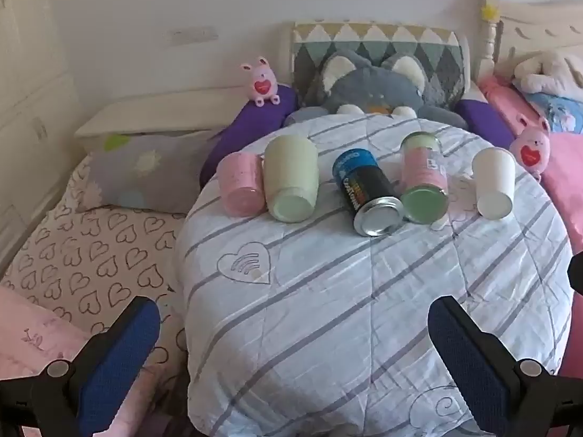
Q: If the two objects switched spots, which would shift right in the camera's view, the black-and-blue can located at (365,191) or the white paper cup located at (494,182)?
Options: the black-and-blue can | the white paper cup
A: the black-and-blue can
Q: If the arm was aimed at the black-and-blue can located at (365,191) but stopped at the white paper cup located at (494,182), on which side of its target did it miss, right or left?
Options: right | left
A: right
Q: If the grey plush cat located at (372,87) slides right in the image, does the sideways gap between it and the small pink cup located at (239,181) get smaller?
Options: yes | no
A: no
Q: Would a rightward swipe starting at the pale green cup located at (290,177), as seen by the camera, head toward the pink-and-green jar located at (423,177)?
Options: no | yes
A: yes
Q: Assuming they are the same real size, which would fill more of this camera's frame, the grey plush cat located at (372,87) or the white paper cup located at (494,182)?
Options: the grey plush cat | the white paper cup
A: the white paper cup
Q: Horizontally speaking, is the pink-and-green jar located at (423,177) between the small pink cup located at (239,181) and the left edge of the image?
Options: no | yes
A: no
